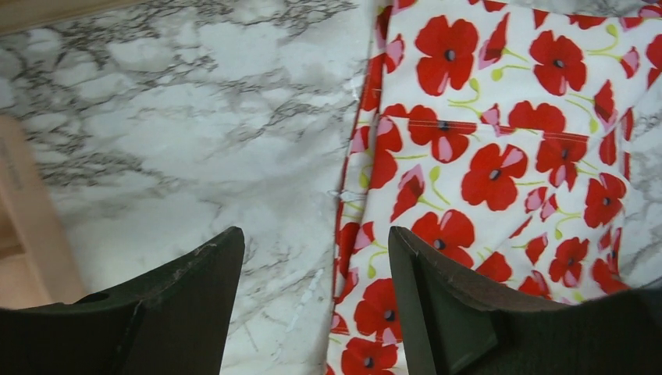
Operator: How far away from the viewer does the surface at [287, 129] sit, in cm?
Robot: 26.8 centimeters
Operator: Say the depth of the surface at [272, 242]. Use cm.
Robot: 27.4 centimeters
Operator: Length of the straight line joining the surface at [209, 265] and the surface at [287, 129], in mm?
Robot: 179 millimeters
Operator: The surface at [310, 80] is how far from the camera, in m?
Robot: 0.269 meters
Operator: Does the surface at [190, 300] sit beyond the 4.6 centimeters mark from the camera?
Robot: yes
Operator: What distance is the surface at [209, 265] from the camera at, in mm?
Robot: 104 millimeters
